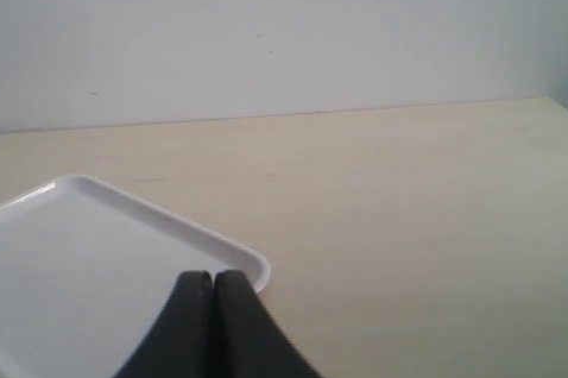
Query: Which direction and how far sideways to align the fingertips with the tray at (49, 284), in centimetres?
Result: left by 12.0
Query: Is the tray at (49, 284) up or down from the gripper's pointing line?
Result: down
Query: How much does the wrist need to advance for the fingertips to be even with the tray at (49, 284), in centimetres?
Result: 28.7
